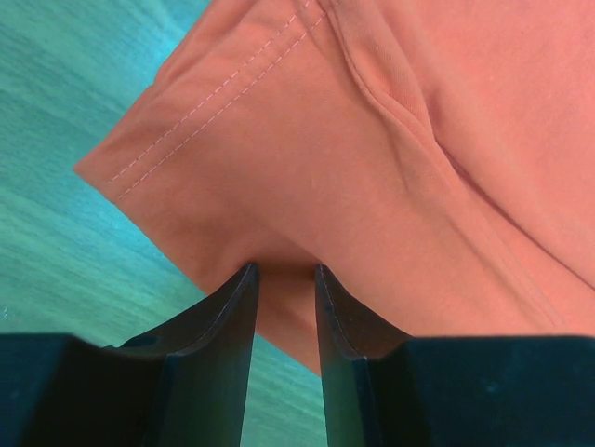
the orange fabric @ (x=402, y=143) horizontal offset from tool tip:
1.9 inches right.
